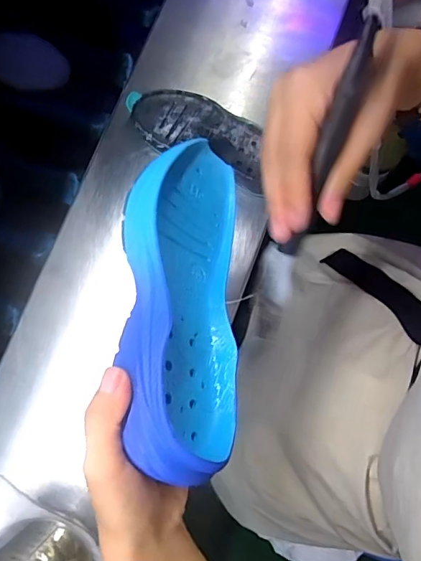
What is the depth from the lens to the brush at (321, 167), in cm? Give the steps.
Edges: (374, 15), (255, 331)
Real size parallel to the image plane ≈ 18.7 cm
Size in the image = sqrt((374 - 255)^2 + (331 - 15)^2) = 338 px
Focal length ≈ 450 px
Distance from the camera = focal length * real size / size in the image = 450 * 18.7 / 338 = 24.9 cm
